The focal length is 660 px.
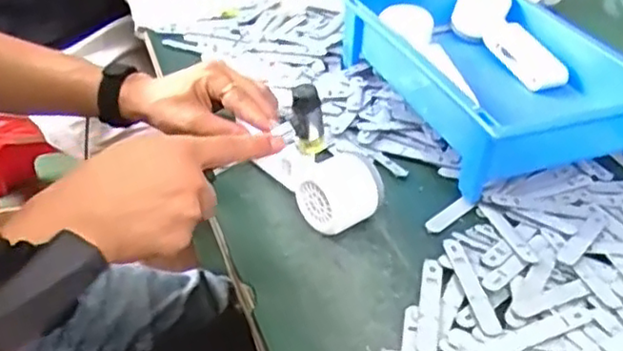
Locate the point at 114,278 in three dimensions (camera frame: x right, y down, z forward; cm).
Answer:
(-22.7, 11.9, 76.3)

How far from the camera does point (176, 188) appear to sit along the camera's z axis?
0.452 m

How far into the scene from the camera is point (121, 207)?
430 mm

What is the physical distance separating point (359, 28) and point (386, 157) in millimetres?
183

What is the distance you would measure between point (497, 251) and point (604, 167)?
0.190 metres

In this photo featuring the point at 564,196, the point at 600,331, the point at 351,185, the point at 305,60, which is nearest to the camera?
the point at 600,331

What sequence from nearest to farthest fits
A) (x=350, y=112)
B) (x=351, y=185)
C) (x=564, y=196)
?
(x=351, y=185) → (x=564, y=196) → (x=350, y=112)

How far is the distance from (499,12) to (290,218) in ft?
1.303

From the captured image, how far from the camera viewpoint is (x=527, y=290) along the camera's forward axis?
0.513m

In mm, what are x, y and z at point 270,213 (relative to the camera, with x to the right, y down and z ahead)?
(-36, 32, 572)

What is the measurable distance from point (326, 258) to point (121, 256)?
17.3 centimetres

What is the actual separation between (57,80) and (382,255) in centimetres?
35.6

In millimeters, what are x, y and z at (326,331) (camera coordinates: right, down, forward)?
(11, 113, 482)

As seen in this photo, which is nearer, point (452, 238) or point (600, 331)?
point (600, 331)

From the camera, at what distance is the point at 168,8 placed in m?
0.931

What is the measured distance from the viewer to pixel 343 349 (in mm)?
467

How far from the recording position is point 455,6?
807mm

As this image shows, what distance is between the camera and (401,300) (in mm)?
509

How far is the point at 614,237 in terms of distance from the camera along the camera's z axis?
57.5cm

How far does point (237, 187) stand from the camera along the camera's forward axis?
0.584 meters

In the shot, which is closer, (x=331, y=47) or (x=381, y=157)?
(x=381, y=157)

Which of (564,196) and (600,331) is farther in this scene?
(564,196)

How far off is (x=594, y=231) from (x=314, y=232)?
0.244 metres
